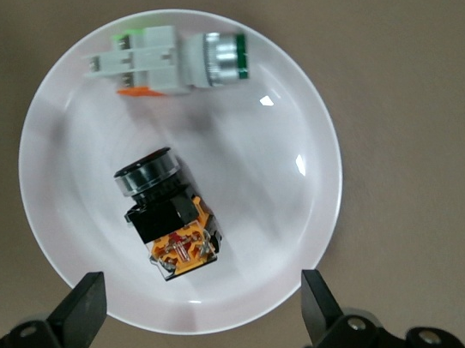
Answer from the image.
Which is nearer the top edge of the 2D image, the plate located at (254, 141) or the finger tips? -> The plate located at (254, 141).
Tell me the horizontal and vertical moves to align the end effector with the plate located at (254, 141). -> Right by 28 mm; up by 64 mm.
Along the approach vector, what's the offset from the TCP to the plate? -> 38 mm.
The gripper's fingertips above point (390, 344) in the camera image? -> Yes.
